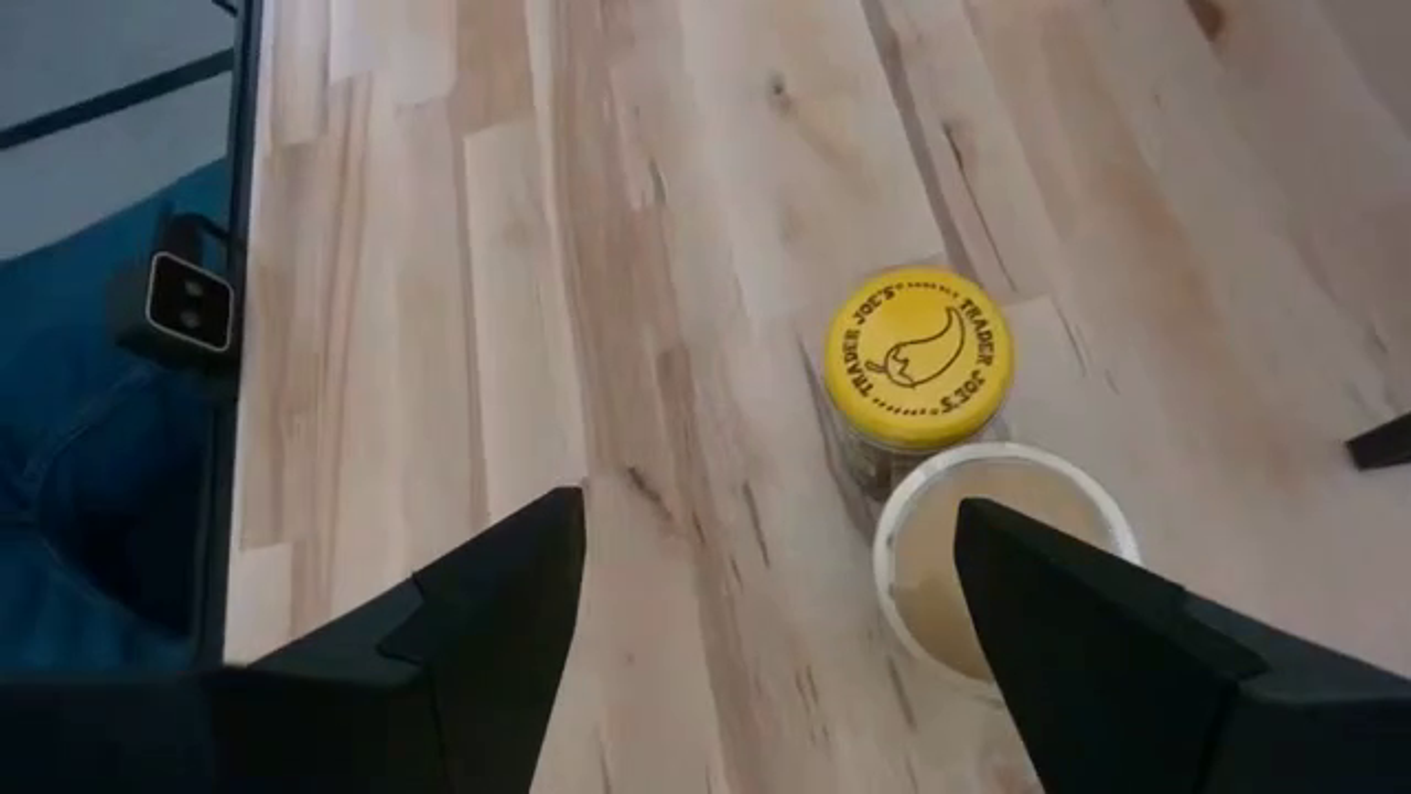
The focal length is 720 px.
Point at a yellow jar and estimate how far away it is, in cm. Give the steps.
Location: (918, 356)
Edges: (837, 415), (995, 305)
Apparent span = √((995 - 837)² + (415 - 305)²) = 193 px
True span ≈ 4.9 cm
Depth = focal length × true span / apparent span = 720 × 4.9 / 193 = 18.3 cm
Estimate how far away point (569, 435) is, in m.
0.323
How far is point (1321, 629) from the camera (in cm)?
23.4
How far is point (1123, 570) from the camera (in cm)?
8.0
